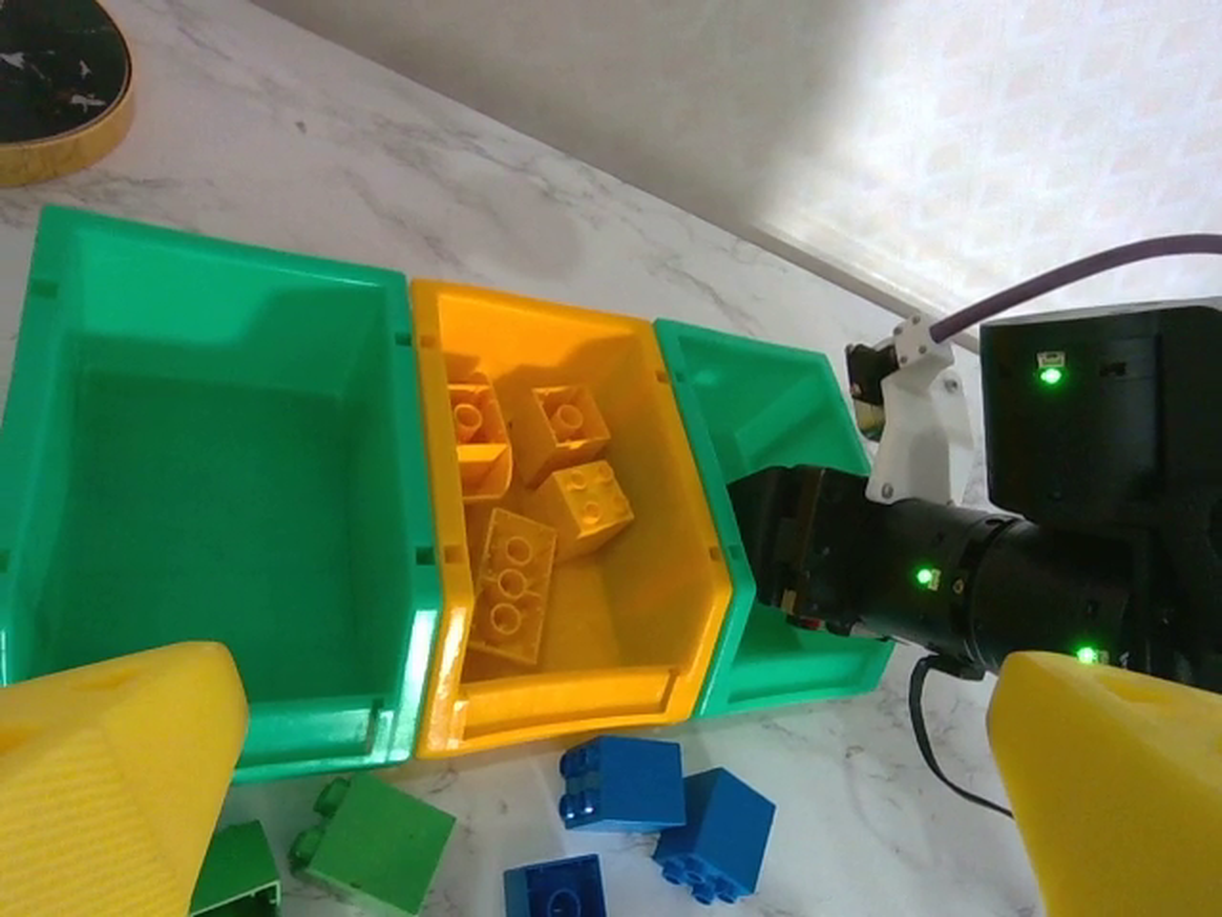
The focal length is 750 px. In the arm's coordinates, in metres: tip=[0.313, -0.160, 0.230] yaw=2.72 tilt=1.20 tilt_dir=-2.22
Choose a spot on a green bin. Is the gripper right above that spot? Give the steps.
Green bin: pixel (191, 478)
Spot straight below the gripper: (301, 856)
Offset right in the image ≈ -0.071 m
Offset up in the image ≈ 0.131 m
Image right, in the arm's axes = (cos(yaw), sin(yaw)) = (cos(2.72), sin(2.72)) = (-0.912, 0.409)
Image up, in the arm's axes = (-sin(yaw), cos(yaw)) = (-0.409, -0.912)
Move = offset right * image right + offset up * image up = -0.071 * (-0.912, 0.409) + 0.131 * (-0.409, -0.912) = (0.011, -0.149) m
Target = tip + move = (0.313, -0.160) + (0.011, -0.149) = (0.324, -0.309) m
Length of the move = sqrt(0.011^2 + (-0.149)^2) = 0.149 m
Lined up (within 0.02 m)? 0.149 >= 0.02, so no
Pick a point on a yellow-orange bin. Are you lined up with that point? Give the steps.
Yellow-orange bin: pixel (640, 612)
Spot straight below the gripper: (301, 856)
Offset right in the image ≈ 0.121 m
Offset up in the image ≈ 0.108 m
Image right, in the arm's axes = (cos(yaw), sin(yaw)) = (cos(2.72), sin(2.72)) = (-0.912, 0.409)
Image up, in the arm's axes = (-sin(yaw), cos(yaw)) = (-0.409, -0.912)
Move = offset right * image right + offset up * image up = 0.121 * (-0.912, 0.409) + 0.108 * (-0.409, -0.912) = (-0.155, -0.049) m
Target = tip + move = (0.313, -0.160) + (-0.155, -0.049) = (0.158, -0.209) m
Length of the move = sqrt((-0.155)^2 + (-0.049)^2) = 0.163 m
Lined up (within 0.02 m)? 0.163 >= 0.02, so no
